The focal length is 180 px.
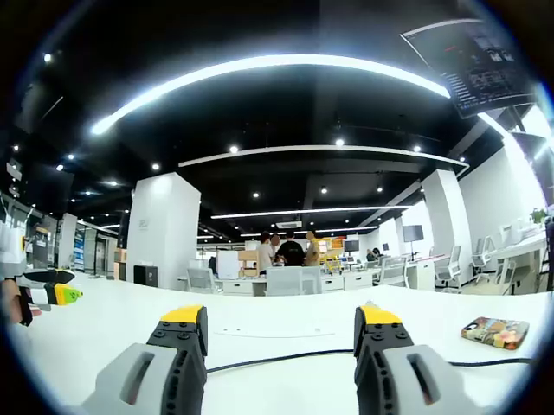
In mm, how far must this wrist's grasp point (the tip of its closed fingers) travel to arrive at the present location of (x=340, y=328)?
351

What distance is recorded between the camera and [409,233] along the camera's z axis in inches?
126.92

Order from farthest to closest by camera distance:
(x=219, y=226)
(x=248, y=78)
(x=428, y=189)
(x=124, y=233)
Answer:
(x=219, y=226) → (x=428, y=189) → (x=124, y=233) → (x=248, y=78)

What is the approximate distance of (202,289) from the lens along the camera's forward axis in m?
2.277

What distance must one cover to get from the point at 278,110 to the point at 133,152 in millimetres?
2924

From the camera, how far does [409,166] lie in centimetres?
319.6

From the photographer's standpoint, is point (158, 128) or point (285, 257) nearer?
point (158, 128)

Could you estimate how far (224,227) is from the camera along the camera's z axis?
5415 mm

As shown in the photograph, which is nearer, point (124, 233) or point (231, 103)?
point (231, 103)

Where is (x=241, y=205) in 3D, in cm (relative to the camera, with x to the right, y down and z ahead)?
(-116.6, -44.5, 552.3)

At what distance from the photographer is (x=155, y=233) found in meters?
2.476

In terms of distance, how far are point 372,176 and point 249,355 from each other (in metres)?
4.543

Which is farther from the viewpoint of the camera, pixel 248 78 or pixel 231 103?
pixel 231 103

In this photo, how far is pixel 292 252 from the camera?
3652mm

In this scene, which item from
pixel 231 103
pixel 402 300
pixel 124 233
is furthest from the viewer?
pixel 124 233

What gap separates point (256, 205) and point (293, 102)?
12.219 feet

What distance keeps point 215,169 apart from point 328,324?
12.173ft

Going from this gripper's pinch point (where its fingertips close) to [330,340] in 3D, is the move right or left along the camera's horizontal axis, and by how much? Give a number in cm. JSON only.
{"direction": "right", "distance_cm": 9.5}

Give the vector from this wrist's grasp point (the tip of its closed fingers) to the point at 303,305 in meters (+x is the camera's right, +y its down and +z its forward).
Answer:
(0.086, 0.301, 0.566)

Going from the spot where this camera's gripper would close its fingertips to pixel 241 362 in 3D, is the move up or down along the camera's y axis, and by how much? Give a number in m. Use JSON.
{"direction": "down", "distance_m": 0.172}

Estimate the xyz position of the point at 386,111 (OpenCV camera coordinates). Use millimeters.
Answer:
(1617, -1641, 2065)

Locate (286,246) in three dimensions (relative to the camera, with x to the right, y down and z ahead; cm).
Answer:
(12.7, 55.8, 373.3)

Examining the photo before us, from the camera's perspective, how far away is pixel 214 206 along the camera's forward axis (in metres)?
5.266

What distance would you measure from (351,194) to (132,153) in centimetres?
551.7

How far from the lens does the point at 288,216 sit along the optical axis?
553.9 cm

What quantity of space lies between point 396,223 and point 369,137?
4.146 meters

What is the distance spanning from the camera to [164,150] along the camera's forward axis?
2752 mm
